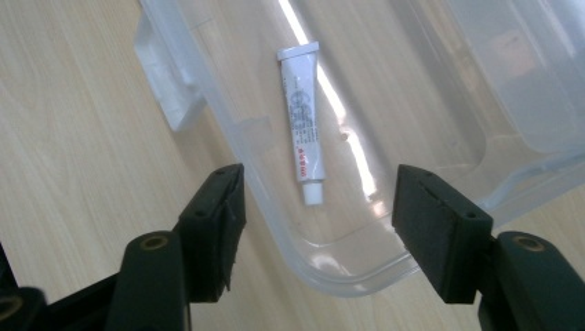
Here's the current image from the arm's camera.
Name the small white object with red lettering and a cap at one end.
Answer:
A small tube
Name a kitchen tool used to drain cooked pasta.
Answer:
A colander
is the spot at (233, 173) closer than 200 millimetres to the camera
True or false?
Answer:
True.
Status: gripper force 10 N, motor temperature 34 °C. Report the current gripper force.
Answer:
10 N
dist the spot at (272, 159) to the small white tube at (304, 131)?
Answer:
~37 millimetres.
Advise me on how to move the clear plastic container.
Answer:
Hold it by the rim and keep it level so its contents don't slide around.
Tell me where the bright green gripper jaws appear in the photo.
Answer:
The gripper jaws are black, not green.
